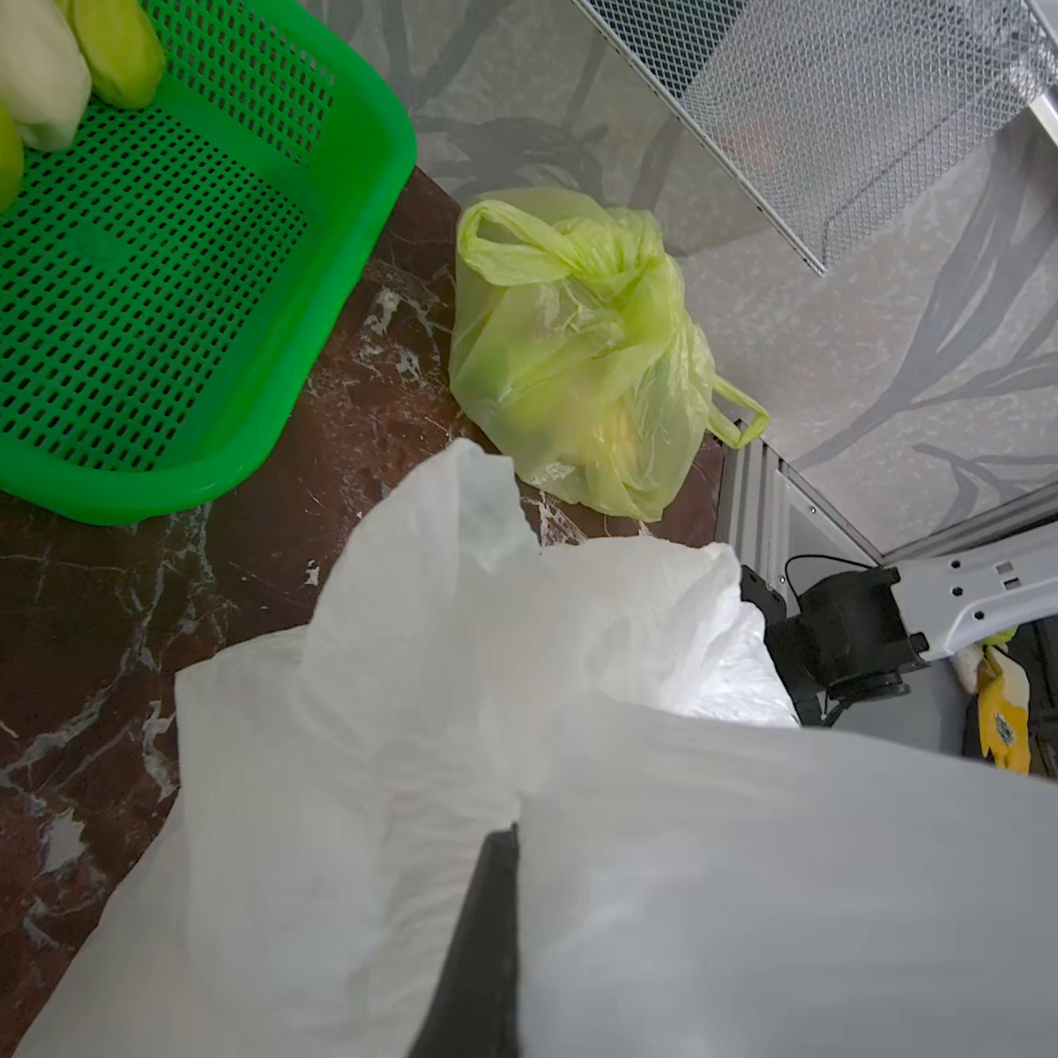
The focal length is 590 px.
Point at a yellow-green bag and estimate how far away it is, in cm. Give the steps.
Location: (581, 361)
Opposite edges: (469, 417), (683, 293)
Span in the image = sqrt((683 - 469)^2 + (417 - 293)^2) = 247 px
Actual span ≈ 17.6 cm
Depth = focal length * actual span / span in the image = 590 * 17.6 / 247 = 42.0 cm
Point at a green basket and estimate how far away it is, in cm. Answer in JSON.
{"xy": [82, 346], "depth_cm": 32.5}
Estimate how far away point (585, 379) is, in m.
0.431
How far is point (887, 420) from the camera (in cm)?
68.8
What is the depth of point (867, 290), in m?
0.604
